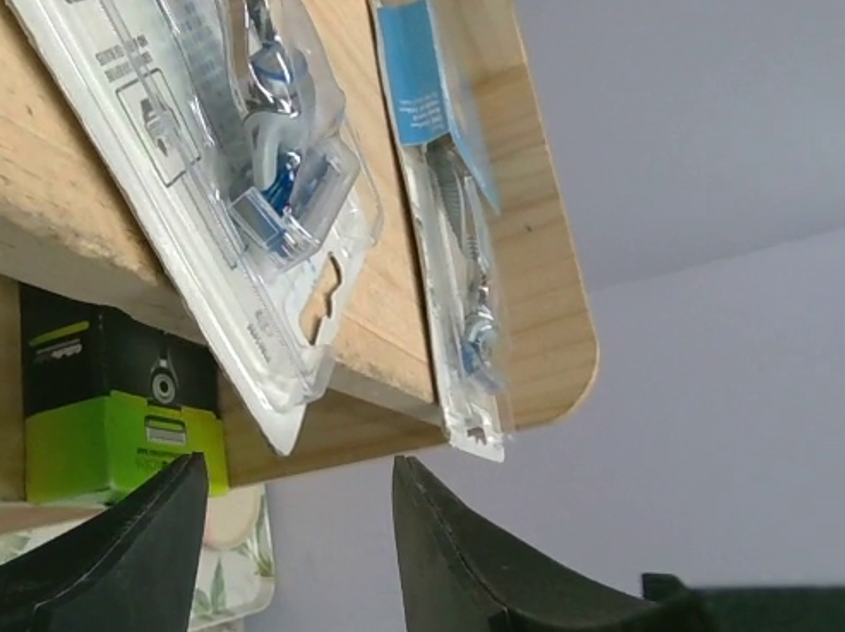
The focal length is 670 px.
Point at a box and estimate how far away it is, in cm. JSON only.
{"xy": [122, 394], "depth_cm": 32.8}
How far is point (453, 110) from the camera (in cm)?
26.4
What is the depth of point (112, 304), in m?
0.11
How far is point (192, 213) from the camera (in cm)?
11.1
